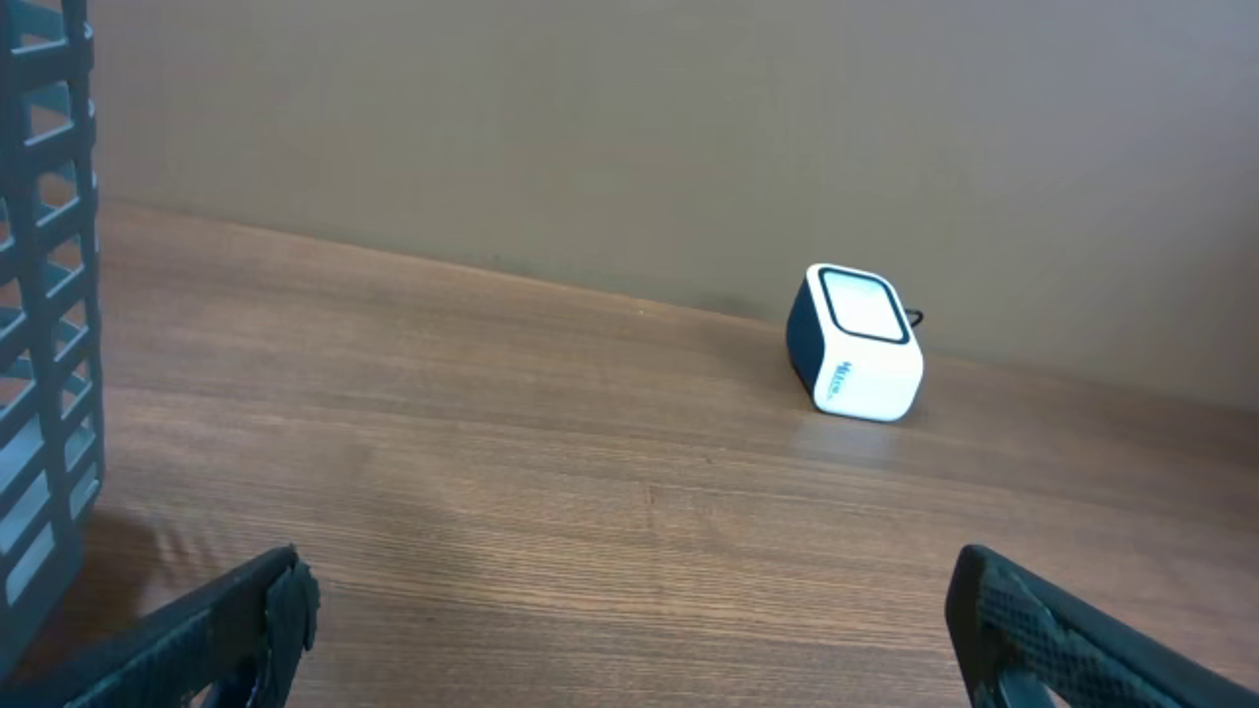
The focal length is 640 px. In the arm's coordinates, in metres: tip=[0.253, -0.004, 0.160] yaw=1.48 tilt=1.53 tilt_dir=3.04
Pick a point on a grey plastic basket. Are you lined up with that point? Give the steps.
Grey plastic basket: pixel (50, 311)
Going straight down, the gripper lands: below the picture
Gap right in the picture ≈ -0.168 m
Gap up in the picture ≈ 0.105 m
Picture right, in the arm's axes = (cos(yaw), sin(yaw)) = (cos(1.48), sin(1.48)) = (0.091, 0.996)
Picture up, in the arm's axes = (-sin(yaw), cos(yaw)) = (-0.996, 0.091)
Move = gap right · picture right + gap up · picture up = -0.168 · (0.091, 0.996) + 0.105 · (-0.996, 0.091) = (-0.120, -0.158) m
Goal = tip + move = (0.253, -0.004) + (-0.120, -0.158) = (0.133, -0.162) m
Length of the move = √((-0.120)² + (-0.158)²) = 0.198 m
Lined up (within 0.02 m)? 0.198 ≥ 0.02, so no
